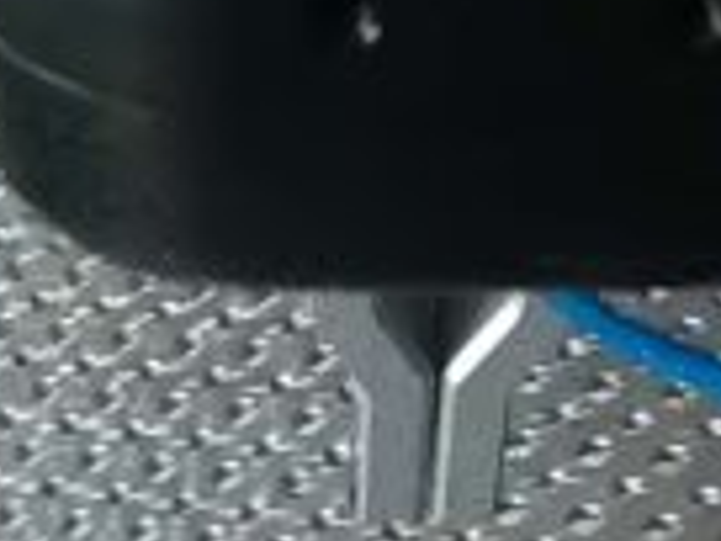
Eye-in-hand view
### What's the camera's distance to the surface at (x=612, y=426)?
The depth of the surface at (x=612, y=426) is 43.6 cm.

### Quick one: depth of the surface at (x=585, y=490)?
The distance between the lens and the surface at (x=585, y=490) is 42.8 cm.

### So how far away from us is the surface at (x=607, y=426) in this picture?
The surface at (x=607, y=426) is at a depth of 43.7 cm.

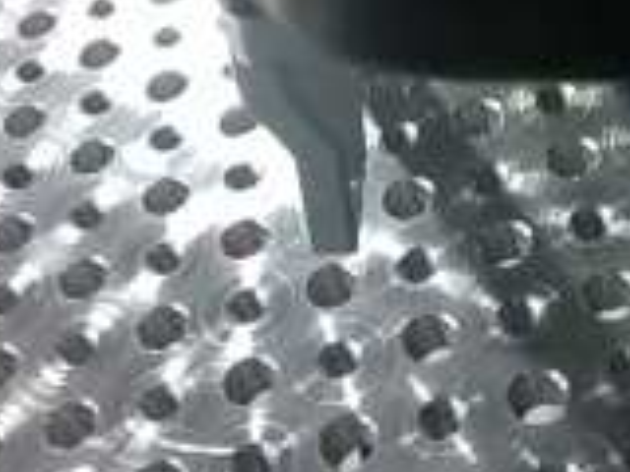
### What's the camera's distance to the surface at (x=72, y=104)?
The depth of the surface at (x=72, y=104) is 23.9 cm.

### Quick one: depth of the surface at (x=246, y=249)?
The distance between the lens and the surface at (x=246, y=249) is 20.4 cm.

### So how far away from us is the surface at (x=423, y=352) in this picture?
The surface at (x=423, y=352) is at a depth of 18.2 cm.

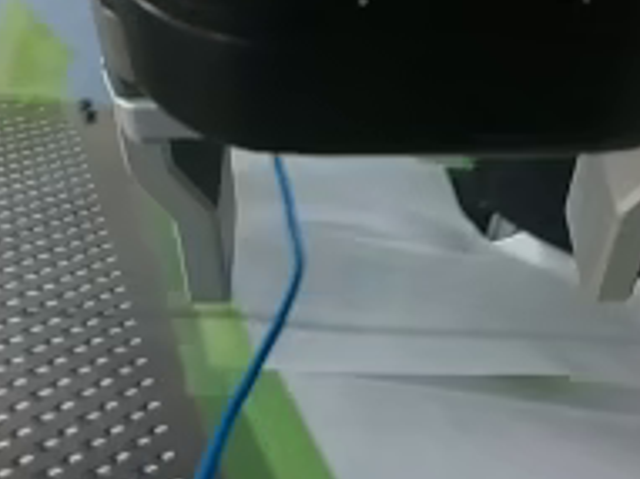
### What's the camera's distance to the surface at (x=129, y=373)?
The depth of the surface at (x=129, y=373) is 50.7 cm.

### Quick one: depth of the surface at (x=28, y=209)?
The distance between the lens and the surface at (x=28, y=209) is 67.0 cm.

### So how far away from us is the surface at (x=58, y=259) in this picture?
The surface at (x=58, y=259) is at a depth of 60.8 cm.

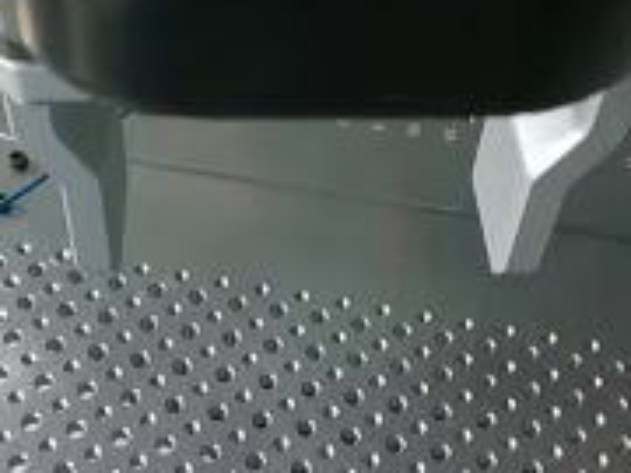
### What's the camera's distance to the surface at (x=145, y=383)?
The depth of the surface at (x=145, y=383) is 47.9 cm.

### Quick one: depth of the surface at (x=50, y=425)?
The distance between the lens and the surface at (x=50, y=425) is 46.0 cm.

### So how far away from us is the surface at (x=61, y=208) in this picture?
The surface at (x=61, y=208) is at a depth of 53.2 cm.

